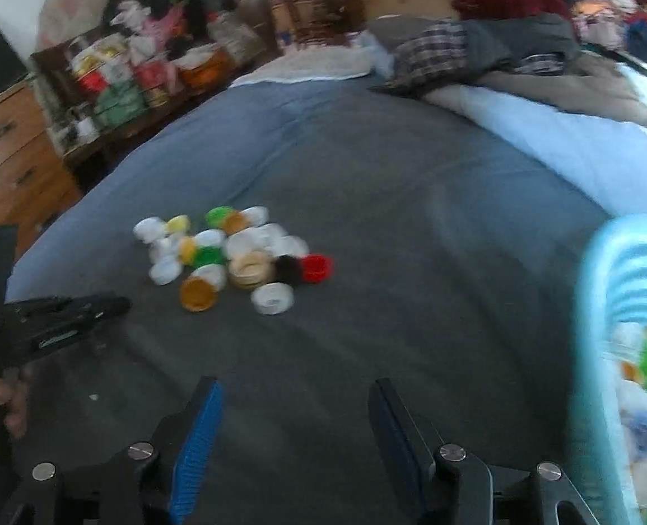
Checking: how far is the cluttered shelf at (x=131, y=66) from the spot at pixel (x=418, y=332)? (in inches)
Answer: 65.2 inches
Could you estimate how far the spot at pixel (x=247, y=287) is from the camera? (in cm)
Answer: 30.9 centimeters
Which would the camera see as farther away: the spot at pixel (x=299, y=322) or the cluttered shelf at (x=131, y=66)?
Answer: The cluttered shelf at (x=131, y=66)
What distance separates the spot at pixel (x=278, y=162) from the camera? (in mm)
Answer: 506 millimeters
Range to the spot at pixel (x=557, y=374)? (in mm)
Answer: 223 millimeters
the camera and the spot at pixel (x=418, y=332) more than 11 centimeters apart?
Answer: Yes
